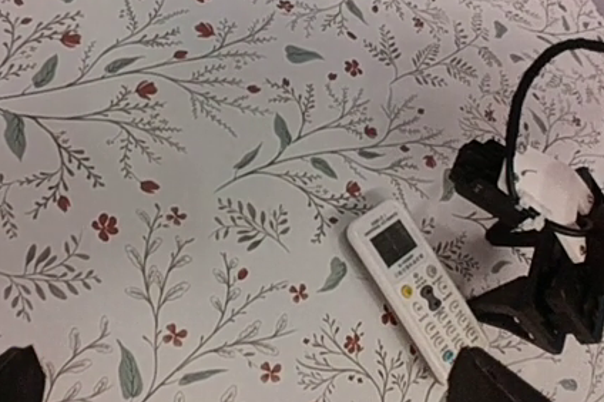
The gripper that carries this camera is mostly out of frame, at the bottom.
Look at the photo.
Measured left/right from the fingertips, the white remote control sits 4.4 inches to the right.
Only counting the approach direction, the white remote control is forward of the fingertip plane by 6.5 inches.
